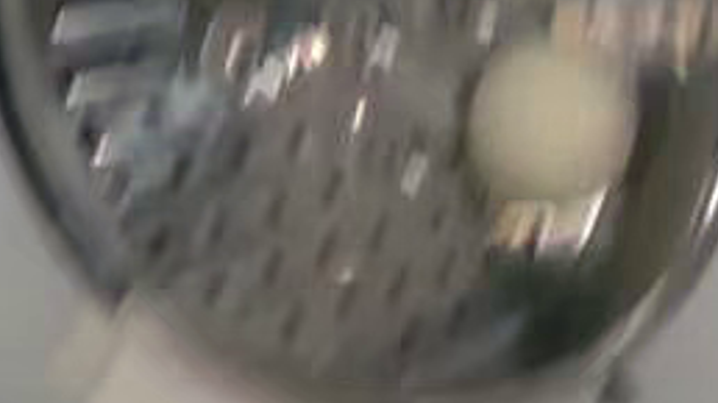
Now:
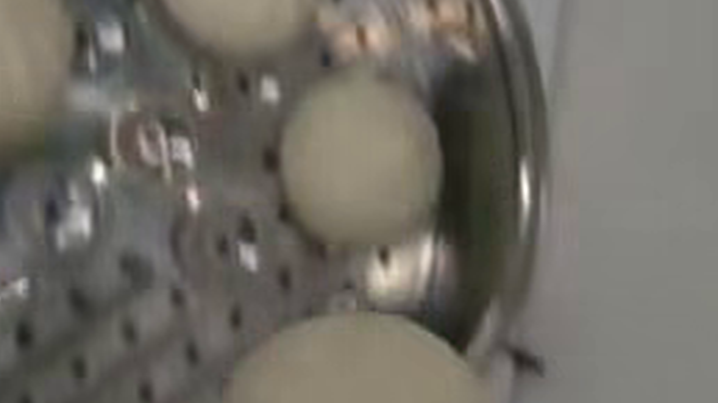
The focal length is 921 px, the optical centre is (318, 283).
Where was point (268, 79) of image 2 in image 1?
[489, 12]
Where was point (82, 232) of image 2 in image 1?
[268, 92]
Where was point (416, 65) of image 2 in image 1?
[632, 57]
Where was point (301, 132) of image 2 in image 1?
[501, 77]
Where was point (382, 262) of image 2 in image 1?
[537, 227]
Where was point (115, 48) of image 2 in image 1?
out of view
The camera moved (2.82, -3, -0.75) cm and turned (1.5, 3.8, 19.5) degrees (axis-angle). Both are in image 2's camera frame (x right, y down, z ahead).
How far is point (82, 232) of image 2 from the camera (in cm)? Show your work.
In image 1: (268, 92)
Lens distortion: small
Corrected for the turn = (268, 92) rotated by (-1.5, -3.8, -19.5) degrees = (151, 153)
Disparity in y = 153 - 232 = -79 px
Pixels from centre = 153 - 283 = -130 px
Depth = (focal length * move down - pixels from centre * move ahead) / disparity = (921 * (-3) - (-130) * (-0.75)) / (-79) = (-2763 - 97.5) / (-79) = -2860.5 / (-79) = 36.2 cm
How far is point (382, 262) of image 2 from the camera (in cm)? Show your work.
In image 1: (537, 227)
Lens distortion: small
Corrected for the turn = (537, 227) rotated by (-1.5, -3.8, -19.5) degrees = (448, 193)
Disparity in y = 193 - 262 = -69 px
Pixels from centre = 193 - 283 = -90 px
Depth = (focal length * move down - pixels from centre * move ahead) / disparity = (921 * (-3) - (-90) * (-0.75)) / (-69) = (-2763 - 67.5) / (-69) = -2830.5 / (-69) = 41.0 cm
